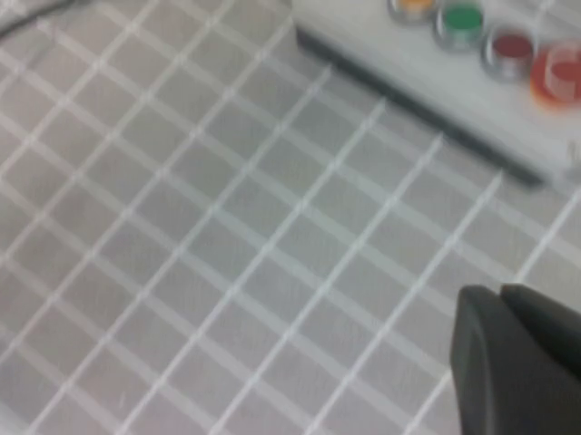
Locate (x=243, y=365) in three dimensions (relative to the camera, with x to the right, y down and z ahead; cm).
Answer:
(-2.6, 9.5, 36.6)

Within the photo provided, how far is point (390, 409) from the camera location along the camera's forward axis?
35.1 centimetres

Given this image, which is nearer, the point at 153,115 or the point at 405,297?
the point at 405,297

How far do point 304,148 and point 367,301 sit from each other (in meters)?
0.119

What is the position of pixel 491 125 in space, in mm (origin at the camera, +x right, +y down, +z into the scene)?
(126, -60, 334)

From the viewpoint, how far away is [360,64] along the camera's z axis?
0.379m

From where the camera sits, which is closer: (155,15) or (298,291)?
(298,291)

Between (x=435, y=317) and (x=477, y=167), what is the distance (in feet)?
0.360

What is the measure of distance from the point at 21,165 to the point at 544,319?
0.409 metres

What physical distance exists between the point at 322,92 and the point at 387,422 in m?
0.234

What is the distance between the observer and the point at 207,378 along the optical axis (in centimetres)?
36.5

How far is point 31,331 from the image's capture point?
38.2 centimetres

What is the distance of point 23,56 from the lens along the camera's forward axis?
0.439 m

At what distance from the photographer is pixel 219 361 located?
0.368m

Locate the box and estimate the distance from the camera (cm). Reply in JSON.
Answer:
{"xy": [427, 63], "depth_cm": 33.8}

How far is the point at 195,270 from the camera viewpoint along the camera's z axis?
15.17 inches

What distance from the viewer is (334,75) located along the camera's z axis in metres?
0.409
